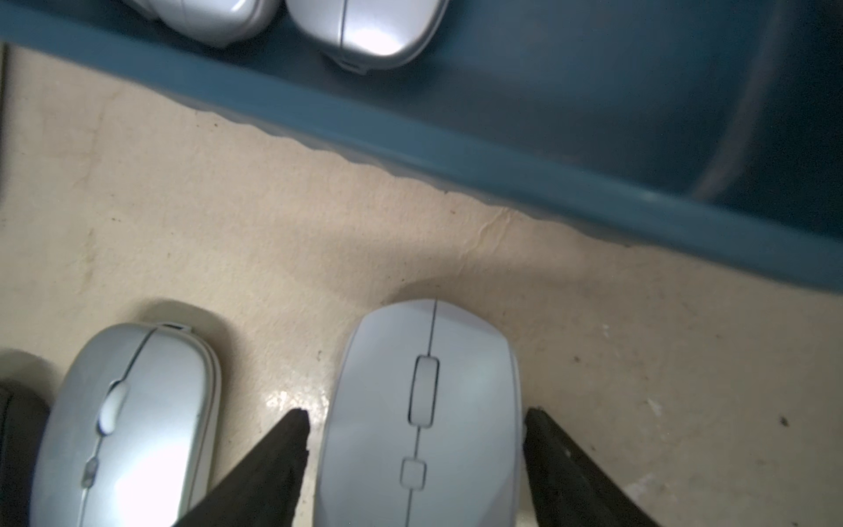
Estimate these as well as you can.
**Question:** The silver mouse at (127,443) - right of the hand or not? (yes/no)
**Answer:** No.

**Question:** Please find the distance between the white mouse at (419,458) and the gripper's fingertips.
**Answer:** 14mm.

